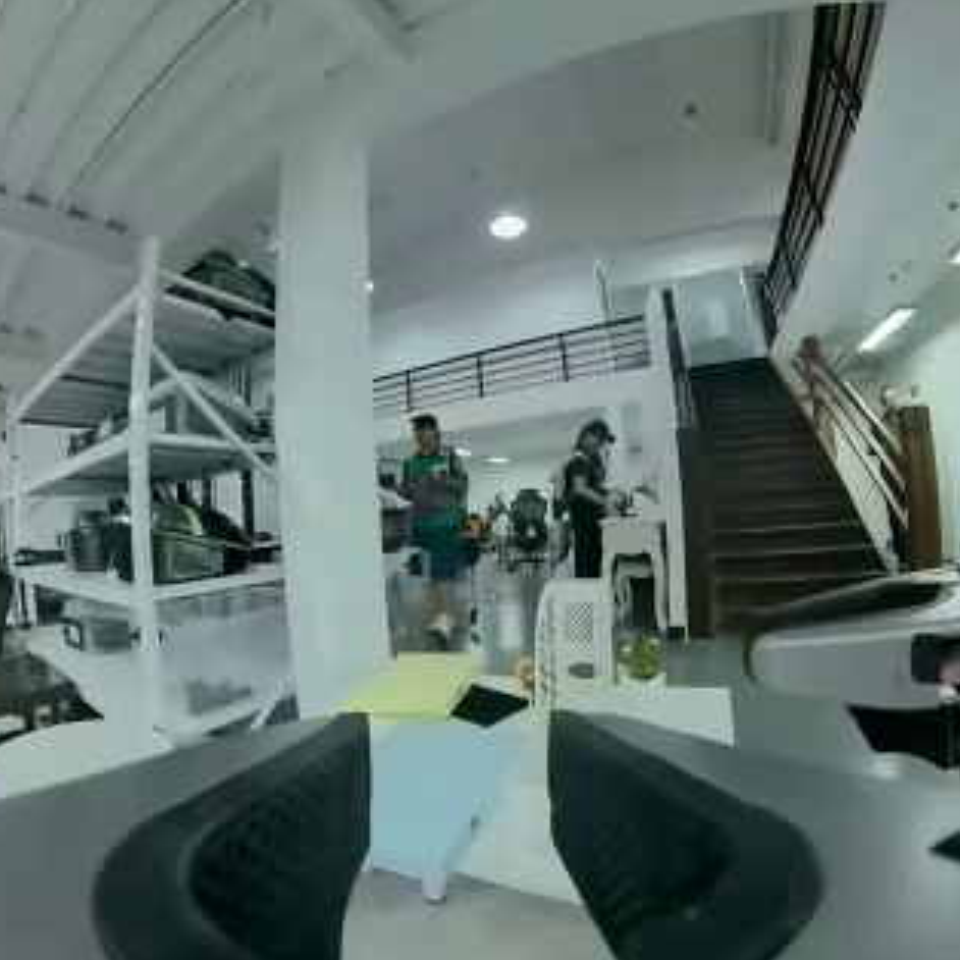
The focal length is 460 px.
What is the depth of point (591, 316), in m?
6.859
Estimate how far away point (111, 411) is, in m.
2.175
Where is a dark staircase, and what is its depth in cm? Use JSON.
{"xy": [790, 536], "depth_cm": 290.8}
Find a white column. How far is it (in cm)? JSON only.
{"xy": [328, 450], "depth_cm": 136.6}
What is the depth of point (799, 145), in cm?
284.5
